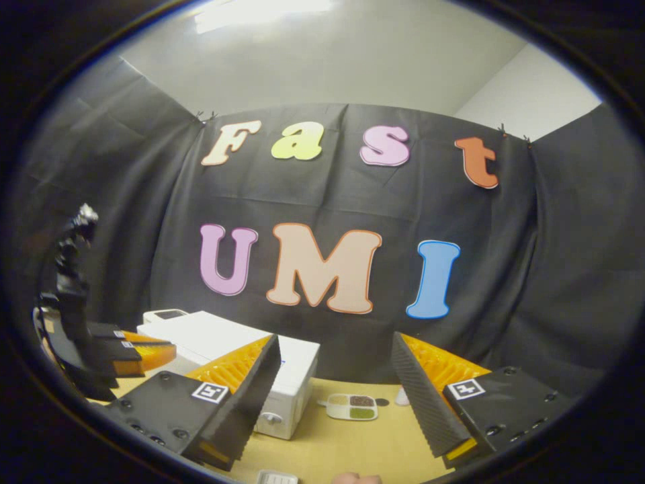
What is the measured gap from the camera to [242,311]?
0.73 metres

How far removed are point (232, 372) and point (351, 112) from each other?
1.00 meters

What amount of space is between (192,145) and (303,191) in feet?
2.64

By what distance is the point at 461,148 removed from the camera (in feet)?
2.02

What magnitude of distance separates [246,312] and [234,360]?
695mm

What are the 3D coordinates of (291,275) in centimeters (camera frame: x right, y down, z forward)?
(-10.5, 12.6, 70.8)

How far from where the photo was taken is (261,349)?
0.399 ft

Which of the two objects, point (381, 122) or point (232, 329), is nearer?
point (232, 329)

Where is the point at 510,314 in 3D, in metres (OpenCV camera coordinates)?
(0.703, 0.308, 0.528)

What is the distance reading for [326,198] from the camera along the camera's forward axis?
2.368 feet

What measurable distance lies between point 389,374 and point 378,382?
59 millimetres

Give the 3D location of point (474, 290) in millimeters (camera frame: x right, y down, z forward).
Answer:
(514, 184, 578)

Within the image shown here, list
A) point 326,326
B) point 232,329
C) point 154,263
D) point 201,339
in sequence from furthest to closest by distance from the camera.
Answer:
point 154,263
point 326,326
point 232,329
point 201,339

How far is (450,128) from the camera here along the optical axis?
0.65 meters

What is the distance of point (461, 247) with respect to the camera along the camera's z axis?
0.60m

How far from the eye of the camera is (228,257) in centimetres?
76.4

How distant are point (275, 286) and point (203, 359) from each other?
406 millimetres

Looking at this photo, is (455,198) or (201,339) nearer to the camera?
(201,339)

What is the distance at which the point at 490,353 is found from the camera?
1.794ft

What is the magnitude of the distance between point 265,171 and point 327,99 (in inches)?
51.57

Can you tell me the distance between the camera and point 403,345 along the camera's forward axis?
12.3 centimetres

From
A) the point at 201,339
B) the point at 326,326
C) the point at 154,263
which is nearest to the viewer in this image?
the point at 201,339

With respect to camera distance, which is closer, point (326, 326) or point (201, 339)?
point (201, 339)
